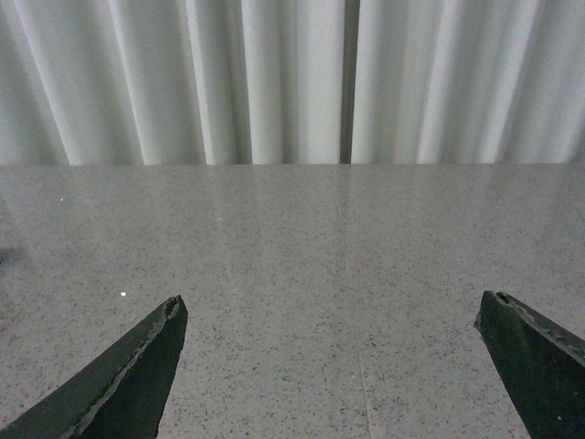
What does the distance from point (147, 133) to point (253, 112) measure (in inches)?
7.65

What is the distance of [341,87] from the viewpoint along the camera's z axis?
1.960 ft

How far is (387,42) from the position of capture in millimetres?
566

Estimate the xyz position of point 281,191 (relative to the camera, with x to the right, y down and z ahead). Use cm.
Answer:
(-1.8, -4.9, 55.8)

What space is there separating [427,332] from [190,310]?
0.212m

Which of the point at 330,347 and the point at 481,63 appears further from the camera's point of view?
the point at 481,63

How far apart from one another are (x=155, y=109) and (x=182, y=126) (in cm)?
5.6

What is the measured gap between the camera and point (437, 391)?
262mm

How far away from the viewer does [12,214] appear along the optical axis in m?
0.503

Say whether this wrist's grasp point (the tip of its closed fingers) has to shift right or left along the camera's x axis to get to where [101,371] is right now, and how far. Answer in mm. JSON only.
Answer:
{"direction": "left", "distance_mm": 44}

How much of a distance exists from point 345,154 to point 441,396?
482 millimetres

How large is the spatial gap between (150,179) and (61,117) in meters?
0.203

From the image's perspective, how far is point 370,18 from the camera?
54.0 centimetres

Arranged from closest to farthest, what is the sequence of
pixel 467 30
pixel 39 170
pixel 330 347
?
pixel 330 347
pixel 467 30
pixel 39 170

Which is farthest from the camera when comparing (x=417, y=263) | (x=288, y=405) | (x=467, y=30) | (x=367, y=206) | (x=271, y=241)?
(x=467, y=30)

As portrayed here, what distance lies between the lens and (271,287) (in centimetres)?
36.3

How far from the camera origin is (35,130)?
2.222 ft

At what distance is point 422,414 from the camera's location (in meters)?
0.247

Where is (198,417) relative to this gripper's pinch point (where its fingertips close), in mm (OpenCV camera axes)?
(-72, 110, 147)

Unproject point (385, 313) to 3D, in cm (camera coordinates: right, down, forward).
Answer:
(8.4, 8.1, 33.1)

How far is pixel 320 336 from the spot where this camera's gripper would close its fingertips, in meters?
0.221

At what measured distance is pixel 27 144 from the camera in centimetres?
68.2

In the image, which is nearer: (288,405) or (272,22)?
(288,405)

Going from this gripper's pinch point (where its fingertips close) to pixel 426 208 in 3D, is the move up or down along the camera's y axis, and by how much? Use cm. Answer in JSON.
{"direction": "up", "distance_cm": 4.3}

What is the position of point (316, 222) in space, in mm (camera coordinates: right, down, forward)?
(31, -2, 475)

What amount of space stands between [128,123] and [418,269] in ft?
1.854

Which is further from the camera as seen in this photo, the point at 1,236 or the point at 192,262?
the point at 1,236
